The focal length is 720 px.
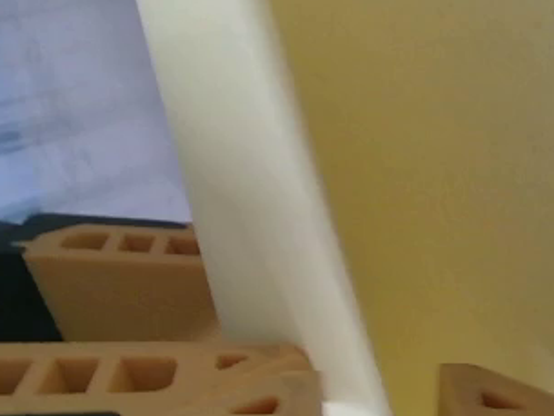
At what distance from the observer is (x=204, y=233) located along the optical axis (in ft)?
0.459

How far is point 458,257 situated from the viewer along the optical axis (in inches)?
4.39

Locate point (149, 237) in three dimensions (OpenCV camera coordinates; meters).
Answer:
(-0.030, 0.007, 0.181)

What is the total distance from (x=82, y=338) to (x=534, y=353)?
10.9 cm

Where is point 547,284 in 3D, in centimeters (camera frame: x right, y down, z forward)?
(3.7, 1.0, 9.5)

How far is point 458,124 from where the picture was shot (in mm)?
100

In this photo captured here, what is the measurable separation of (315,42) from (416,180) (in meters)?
0.033

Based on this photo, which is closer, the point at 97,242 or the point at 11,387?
the point at 11,387

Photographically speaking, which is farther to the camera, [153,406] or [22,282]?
[22,282]

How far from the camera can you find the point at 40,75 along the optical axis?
0.436 meters

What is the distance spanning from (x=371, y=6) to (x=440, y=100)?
0.020 metres

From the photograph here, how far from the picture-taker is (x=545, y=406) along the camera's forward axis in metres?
0.077

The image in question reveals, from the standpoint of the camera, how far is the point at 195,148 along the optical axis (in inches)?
5.23

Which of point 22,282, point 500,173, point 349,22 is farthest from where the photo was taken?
point 22,282

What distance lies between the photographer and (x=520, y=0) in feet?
0.268

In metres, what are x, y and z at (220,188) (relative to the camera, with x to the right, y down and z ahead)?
(-0.010, -0.004, 0.132)

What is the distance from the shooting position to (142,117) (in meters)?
0.256

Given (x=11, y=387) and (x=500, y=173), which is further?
(x=11, y=387)

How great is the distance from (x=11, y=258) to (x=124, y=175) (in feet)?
0.484

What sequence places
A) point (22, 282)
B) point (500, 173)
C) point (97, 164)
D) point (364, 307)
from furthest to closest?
point (97, 164) → point (22, 282) → point (364, 307) → point (500, 173)

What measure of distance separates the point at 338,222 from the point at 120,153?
7.07 inches

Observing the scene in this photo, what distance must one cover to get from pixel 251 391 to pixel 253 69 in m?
0.056

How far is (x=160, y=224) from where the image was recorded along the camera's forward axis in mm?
189
